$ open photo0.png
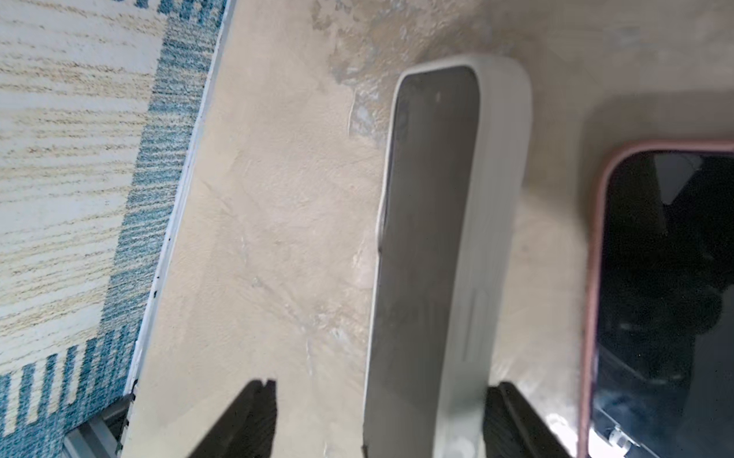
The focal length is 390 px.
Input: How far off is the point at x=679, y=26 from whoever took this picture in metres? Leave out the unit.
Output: 0.096
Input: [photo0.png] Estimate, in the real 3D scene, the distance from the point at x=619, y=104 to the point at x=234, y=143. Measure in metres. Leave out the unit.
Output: 0.167
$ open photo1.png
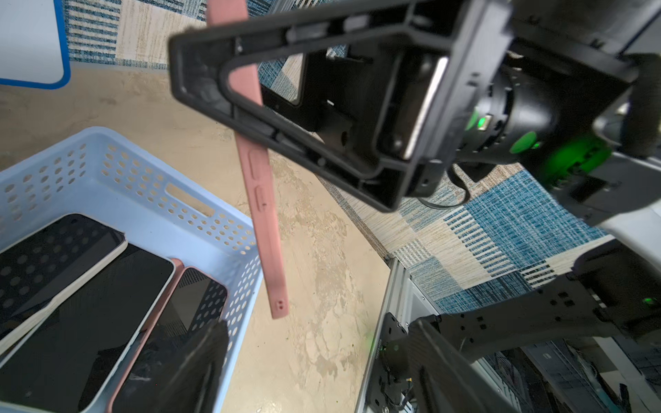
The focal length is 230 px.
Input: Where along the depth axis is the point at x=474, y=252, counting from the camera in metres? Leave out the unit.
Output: 0.595
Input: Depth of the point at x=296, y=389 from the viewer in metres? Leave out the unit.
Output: 0.336
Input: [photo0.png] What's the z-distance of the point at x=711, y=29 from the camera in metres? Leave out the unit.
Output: 0.093
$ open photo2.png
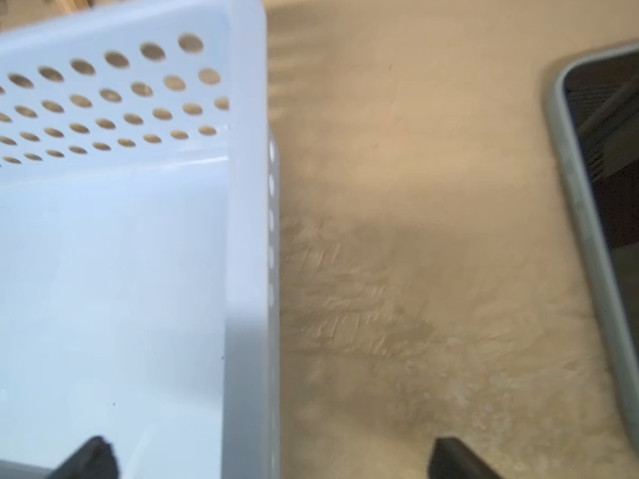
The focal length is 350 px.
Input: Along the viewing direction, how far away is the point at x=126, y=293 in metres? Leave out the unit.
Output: 0.174
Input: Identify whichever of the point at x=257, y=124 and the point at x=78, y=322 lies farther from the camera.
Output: point at x=78, y=322
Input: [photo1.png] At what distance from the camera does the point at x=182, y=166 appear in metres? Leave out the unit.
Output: 0.406
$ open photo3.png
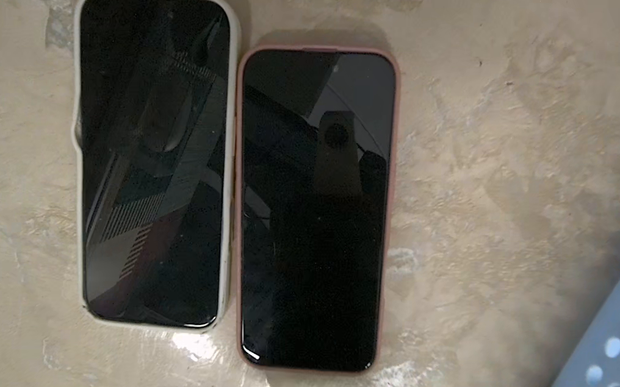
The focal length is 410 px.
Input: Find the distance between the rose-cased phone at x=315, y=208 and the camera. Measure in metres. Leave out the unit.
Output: 0.193
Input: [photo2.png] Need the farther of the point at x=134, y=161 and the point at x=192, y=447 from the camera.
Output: point at x=134, y=161
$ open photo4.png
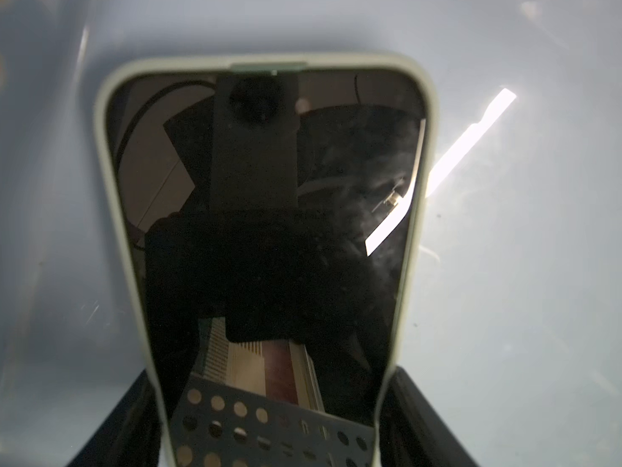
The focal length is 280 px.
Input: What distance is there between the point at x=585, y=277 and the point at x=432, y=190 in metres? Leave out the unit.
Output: 0.058
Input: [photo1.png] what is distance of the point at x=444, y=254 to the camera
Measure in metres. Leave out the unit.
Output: 0.635
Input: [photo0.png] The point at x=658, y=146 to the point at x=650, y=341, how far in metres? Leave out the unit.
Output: 0.051
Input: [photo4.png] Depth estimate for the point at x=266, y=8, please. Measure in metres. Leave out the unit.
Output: 0.057
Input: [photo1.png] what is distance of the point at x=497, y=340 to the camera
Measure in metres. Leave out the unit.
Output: 0.335
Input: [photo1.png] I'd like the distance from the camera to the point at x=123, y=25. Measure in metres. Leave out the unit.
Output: 0.412
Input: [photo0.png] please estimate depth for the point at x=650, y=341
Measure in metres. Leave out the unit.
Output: 0.109
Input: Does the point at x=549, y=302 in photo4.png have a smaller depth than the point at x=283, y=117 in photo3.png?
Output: yes
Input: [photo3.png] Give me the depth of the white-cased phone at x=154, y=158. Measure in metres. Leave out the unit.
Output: 0.197
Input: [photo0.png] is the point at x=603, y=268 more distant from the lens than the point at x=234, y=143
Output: no
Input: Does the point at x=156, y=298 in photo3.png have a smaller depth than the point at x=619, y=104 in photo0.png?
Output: no
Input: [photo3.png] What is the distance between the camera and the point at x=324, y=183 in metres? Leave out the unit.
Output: 0.191
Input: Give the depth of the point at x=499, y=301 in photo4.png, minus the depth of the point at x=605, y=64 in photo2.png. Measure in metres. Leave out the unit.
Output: -0.069
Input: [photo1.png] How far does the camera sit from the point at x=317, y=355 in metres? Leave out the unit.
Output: 0.385
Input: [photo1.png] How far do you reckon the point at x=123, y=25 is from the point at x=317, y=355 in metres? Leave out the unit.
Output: 0.638
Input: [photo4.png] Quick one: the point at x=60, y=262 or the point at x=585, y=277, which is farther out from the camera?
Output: point at x=585, y=277
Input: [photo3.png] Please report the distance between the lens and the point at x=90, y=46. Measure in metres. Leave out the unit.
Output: 0.194
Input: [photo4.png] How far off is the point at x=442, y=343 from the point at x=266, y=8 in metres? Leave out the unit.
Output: 0.103
